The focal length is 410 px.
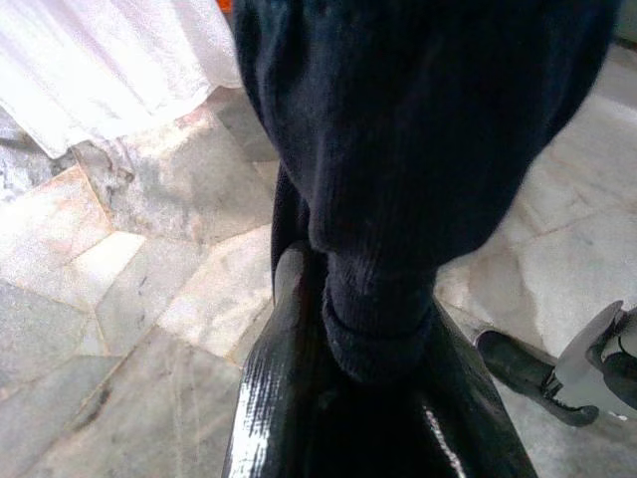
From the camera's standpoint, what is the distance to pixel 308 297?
0.068 meters

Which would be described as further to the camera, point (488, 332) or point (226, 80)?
point (226, 80)

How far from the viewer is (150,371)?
70.3cm

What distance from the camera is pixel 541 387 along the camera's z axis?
59.7 cm

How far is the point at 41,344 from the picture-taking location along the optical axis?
0.744 m

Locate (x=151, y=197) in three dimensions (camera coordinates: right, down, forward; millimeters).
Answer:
(-353, -83, 836)

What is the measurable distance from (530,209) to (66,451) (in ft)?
3.058

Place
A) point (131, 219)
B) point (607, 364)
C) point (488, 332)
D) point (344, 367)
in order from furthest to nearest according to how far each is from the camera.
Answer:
point (131, 219) → point (488, 332) → point (607, 364) → point (344, 367)

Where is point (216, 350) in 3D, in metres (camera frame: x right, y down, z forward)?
(-0.184, 0.199, 0.706)

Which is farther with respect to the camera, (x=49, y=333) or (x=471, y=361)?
(x=49, y=333)

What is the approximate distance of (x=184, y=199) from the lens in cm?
82.7

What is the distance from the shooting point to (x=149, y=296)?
2.485 ft

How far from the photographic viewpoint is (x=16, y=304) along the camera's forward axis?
0.779 metres

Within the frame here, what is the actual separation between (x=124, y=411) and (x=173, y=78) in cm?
62.4

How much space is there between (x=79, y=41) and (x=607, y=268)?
99.4 cm

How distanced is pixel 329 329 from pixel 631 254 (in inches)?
34.07

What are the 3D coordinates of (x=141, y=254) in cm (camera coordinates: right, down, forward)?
(-35.4, 3.4, 79.1)

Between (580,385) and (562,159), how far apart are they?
1.720 ft

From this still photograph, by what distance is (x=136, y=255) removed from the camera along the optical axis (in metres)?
0.792

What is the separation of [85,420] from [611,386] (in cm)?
76.6

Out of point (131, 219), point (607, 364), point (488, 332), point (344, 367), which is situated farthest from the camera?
point (131, 219)

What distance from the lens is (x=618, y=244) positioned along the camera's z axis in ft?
2.387
